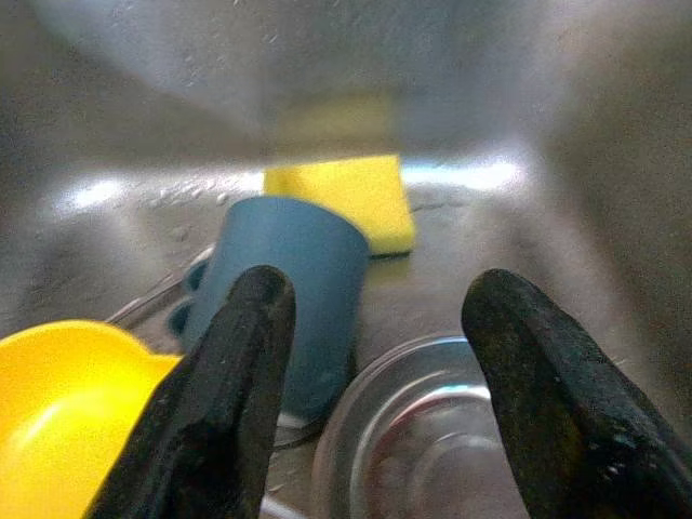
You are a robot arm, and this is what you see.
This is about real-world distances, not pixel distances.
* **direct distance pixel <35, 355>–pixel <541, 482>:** 19.3 centimetres.
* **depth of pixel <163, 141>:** 28.4 centimetres.
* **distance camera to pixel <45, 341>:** 17.7 centimetres.
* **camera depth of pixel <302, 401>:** 18.5 centimetres.
